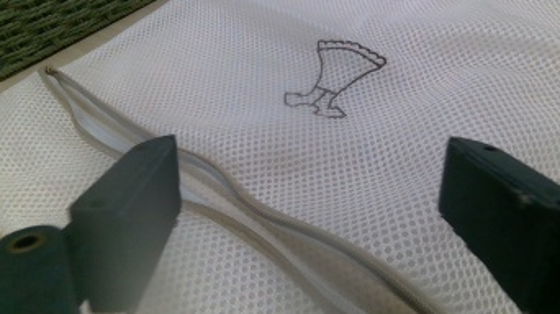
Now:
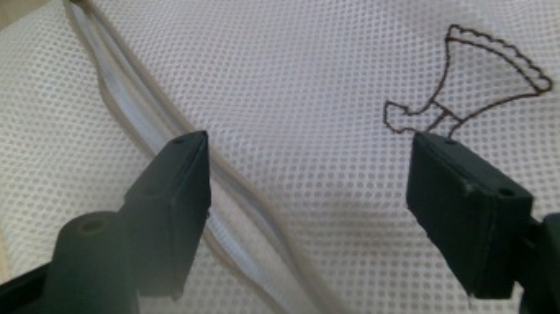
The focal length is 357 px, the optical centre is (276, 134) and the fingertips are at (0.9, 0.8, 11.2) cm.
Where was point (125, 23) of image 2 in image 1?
[89, 81]
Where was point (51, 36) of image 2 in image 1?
[29, 98]
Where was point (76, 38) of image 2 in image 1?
[51, 94]
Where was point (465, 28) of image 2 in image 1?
[327, 40]
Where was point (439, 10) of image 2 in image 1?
[309, 34]
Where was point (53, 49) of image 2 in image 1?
[30, 107]
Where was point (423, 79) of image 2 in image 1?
[307, 76]
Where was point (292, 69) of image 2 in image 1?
[217, 87]
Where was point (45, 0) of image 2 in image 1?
[22, 78]
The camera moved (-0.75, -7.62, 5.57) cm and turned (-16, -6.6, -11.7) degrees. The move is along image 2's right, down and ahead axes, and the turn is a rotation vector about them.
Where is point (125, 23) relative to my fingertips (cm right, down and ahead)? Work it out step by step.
Match in image 1: (89, 81)
Lens distortion: small
Without the rotation = (89, 81) rotated by (16, 6.6, 11.7) degrees = (149, -58)
Shift in y = -58 - 23 = -81 px
Pixels from centre = -58 - 134 = -192 px
Depth = (focal length · move down - pixels from centre · move ahead) / shift = (357 · (-7.62) - (-192) · 5.57) / (-81) = (-2720.34 - (-1069.44)) / (-81) = -1650.9 / (-81) = 20.4 cm
Right of the camera = (x - centre x) · depth / focal length = (125 - 276) · 20.4 / 357 = -8.6 cm
Down from the camera = (y - centre y) · depth / focal length = (23 - 134) · 20.4 / 357 = -6.3 cm
Offset = (right, down, depth) - fingertips = (-8.6, -6.3, 20.4) - (0.9, 0.8, 11.2) = (-9.5, -7.1, 9.2) cm
Between the fingers? no
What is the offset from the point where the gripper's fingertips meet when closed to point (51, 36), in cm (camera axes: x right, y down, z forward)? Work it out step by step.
Match in image 1: (29, 98)
Lens distortion: small
Without the rotation = (29, 98) rotated by (16, 6.6, 11.7) degrees = (90, -49)
Shift in y = -49 - 36 = -85 px
Pixels from centre = -49 - 134 = -183 px
Depth = (focal length · move down - pixels from centre · move ahead) / shift = (357 · (-7.62) - (-183) · 5.57) / (-85) = (-2720.34 - (-1019.31)) / (-85) = -1701.03 / (-85) = 20.0 cm
Right of the camera ≈ -12.8 cm
Down from the camera ≈ -5.6 cm
Offset = (right, down, depth) - fingertips = (-12.8, -5.6, 20.0) - (0.9, 0.8, 11.2) = (-13.7, -6.4, 8.8) cm
Between the fingers? no
